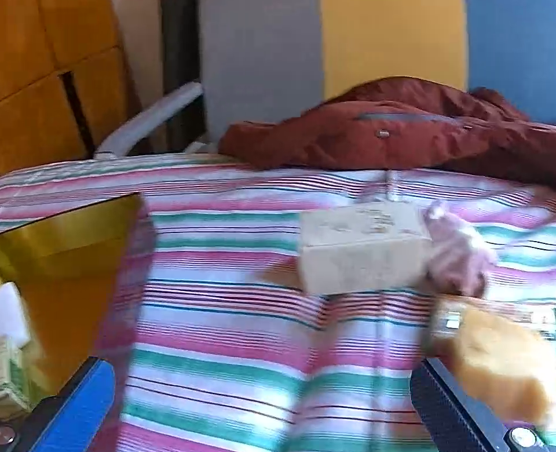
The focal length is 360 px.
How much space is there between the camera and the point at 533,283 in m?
0.264

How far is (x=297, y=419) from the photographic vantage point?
206 millimetres

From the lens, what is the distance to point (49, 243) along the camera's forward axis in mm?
372

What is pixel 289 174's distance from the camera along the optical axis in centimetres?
44.1

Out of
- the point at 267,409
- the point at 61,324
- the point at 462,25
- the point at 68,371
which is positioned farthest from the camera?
the point at 462,25

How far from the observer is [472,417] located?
0.071 m

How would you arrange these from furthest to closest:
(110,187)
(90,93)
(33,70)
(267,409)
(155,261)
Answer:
(90,93) > (33,70) > (110,187) > (155,261) > (267,409)

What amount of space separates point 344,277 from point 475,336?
118 mm

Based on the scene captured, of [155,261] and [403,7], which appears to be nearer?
[155,261]

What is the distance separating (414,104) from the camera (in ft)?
1.621

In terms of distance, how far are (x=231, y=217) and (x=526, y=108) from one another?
0.848 meters

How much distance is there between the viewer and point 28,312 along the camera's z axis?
11.91 inches

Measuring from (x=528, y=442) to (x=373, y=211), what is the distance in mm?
229

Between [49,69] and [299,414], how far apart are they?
1.271m

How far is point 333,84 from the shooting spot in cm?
89.6

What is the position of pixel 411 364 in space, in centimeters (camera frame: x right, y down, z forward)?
(9.4, 9.4, 22.2)

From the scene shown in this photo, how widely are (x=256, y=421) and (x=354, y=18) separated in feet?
3.026

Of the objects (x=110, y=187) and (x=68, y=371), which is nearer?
(x=68, y=371)

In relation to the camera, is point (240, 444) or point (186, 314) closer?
point (240, 444)

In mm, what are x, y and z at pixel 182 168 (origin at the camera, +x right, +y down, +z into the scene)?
(-138, -84, 503)

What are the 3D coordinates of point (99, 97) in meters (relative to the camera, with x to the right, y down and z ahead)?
(-0.681, -0.514, 1.197)

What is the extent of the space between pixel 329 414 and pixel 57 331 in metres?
0.255

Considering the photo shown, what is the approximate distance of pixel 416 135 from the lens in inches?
15.78
